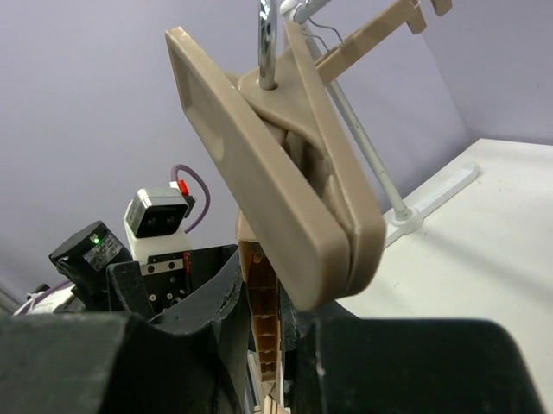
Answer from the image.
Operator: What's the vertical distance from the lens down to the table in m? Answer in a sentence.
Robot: The lens's height over the table is 0.428 metres.
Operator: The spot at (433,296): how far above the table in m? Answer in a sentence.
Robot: Relative to the table, the height of the spot at (433,296) is 0.000 metres.
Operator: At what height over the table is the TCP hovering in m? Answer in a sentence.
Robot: The tool tip's height over the table is 0.365 metres.
